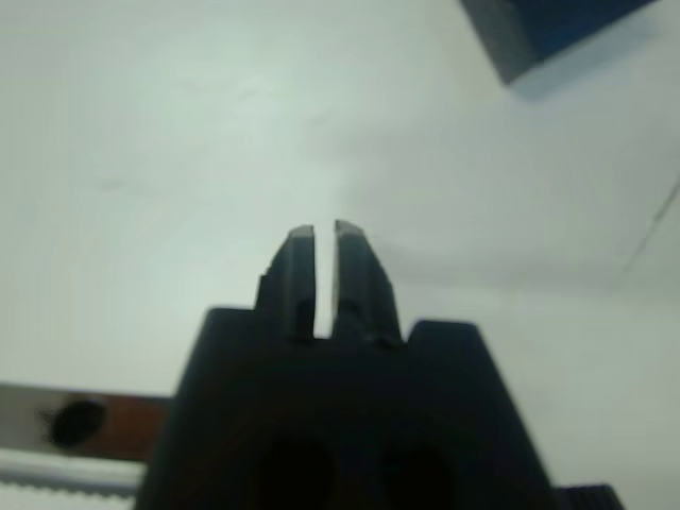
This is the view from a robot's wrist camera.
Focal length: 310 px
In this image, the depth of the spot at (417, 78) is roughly 0.122 meters.
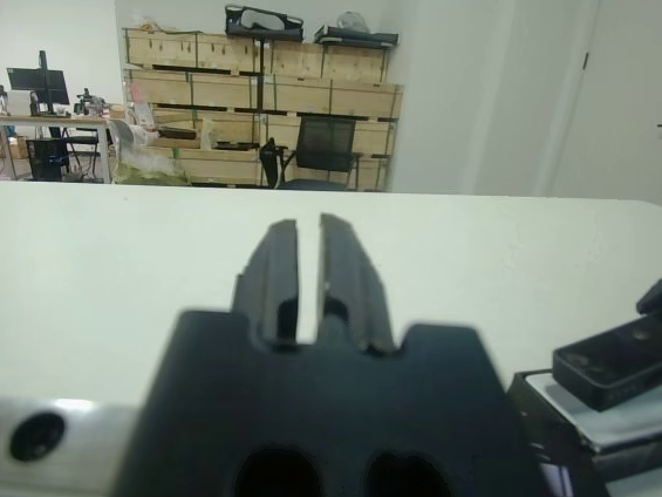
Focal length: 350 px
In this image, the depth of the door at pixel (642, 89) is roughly 1.988 meters.
